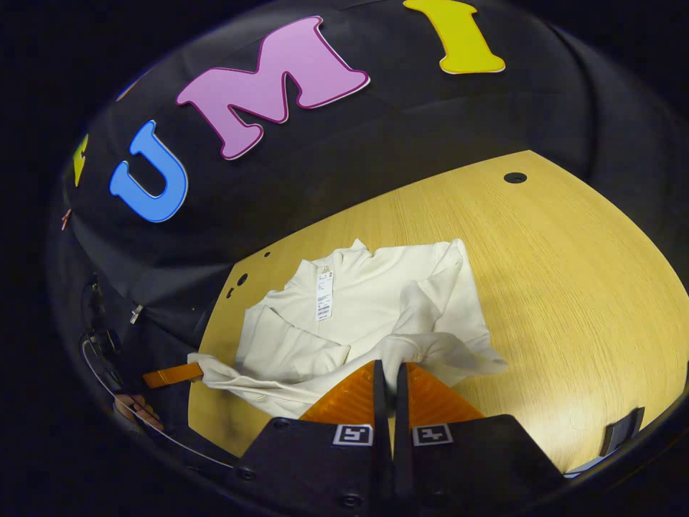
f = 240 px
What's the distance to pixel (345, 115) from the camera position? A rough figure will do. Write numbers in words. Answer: Forty-one centimetres.
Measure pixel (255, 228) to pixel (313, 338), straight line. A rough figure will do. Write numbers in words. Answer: Forty-six centimetres.
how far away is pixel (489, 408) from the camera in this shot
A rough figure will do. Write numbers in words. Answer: Seventeen centimetres.
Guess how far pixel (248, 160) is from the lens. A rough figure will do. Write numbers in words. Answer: Forty-eight centimetres.
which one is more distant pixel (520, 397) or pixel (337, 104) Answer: Pixel (337, 104).
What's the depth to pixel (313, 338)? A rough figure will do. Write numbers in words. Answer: Thirty-eight centimetres.
